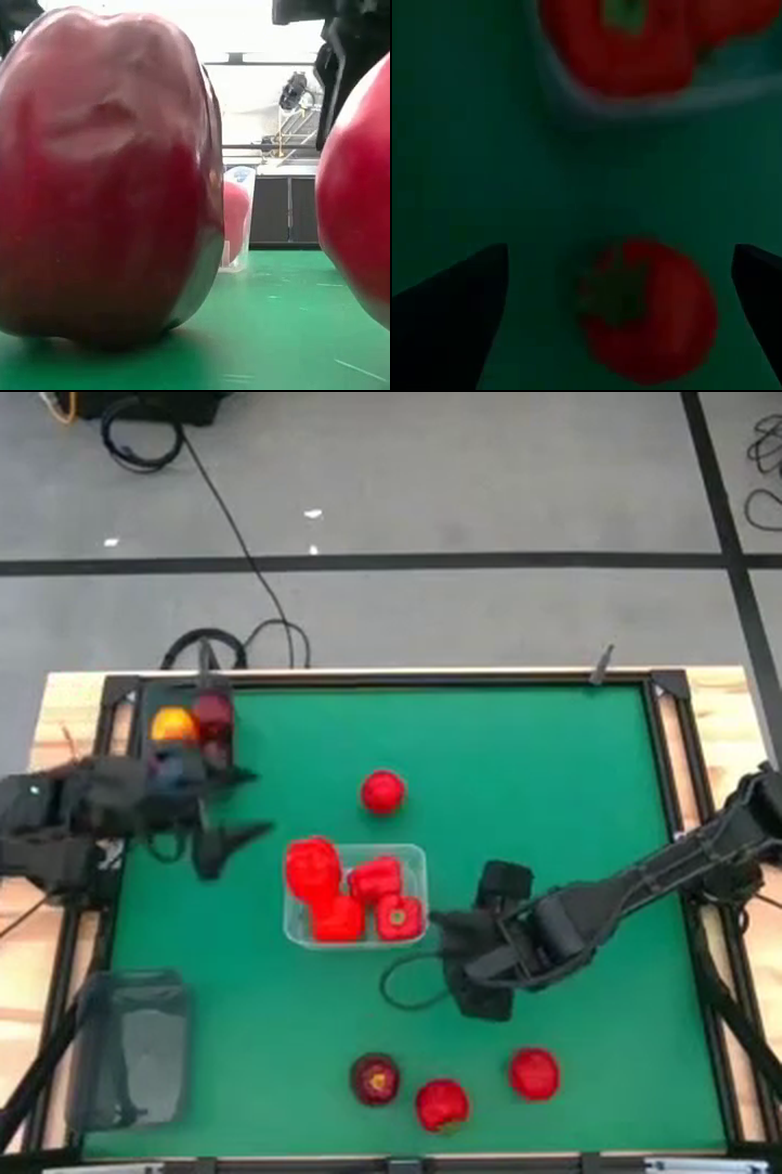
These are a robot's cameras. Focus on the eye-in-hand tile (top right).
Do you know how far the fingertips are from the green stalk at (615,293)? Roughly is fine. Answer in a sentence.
The green stalk at (615,293) is located 5 cm from the end effector's fingertips.

